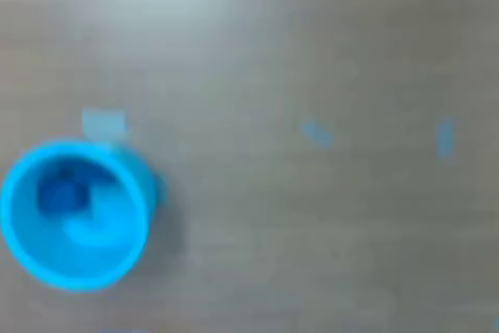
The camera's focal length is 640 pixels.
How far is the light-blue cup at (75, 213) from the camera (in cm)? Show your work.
Actual span ≈ 10.5 cm
Edges: (64, 290), (87, 142)
Span in pixels = sqrt((87 - 64)^2 + (290 - 142)^2) = 150 px
Distance = focal length * actual span / span in pixels = 640 * 10.5 / 150 = 44.8 cm
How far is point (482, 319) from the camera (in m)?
0.509
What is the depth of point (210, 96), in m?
0.474
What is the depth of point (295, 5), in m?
0.452
